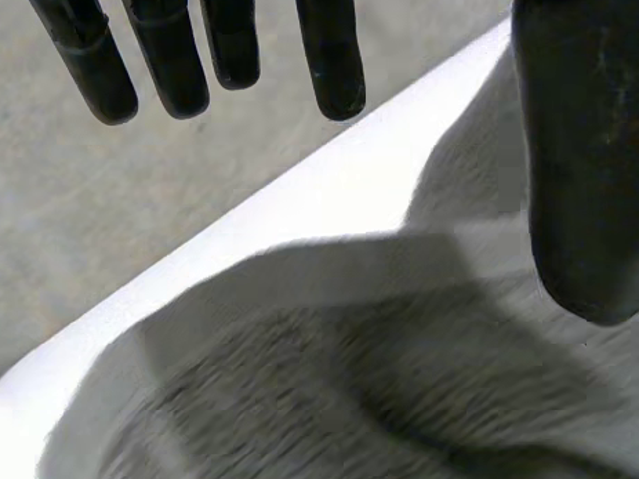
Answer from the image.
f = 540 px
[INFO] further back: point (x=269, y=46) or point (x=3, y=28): Point (x=269, y=46).
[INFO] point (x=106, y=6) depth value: 55.7 cm.
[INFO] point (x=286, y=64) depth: 63.5 cm.
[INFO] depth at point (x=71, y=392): 45.9 cm.
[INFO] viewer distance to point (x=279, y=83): 63.8 cm.
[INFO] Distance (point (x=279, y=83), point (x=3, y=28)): 29.1 cm.
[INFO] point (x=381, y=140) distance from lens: 57.6 cm.
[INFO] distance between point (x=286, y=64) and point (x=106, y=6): 20.3 cm.
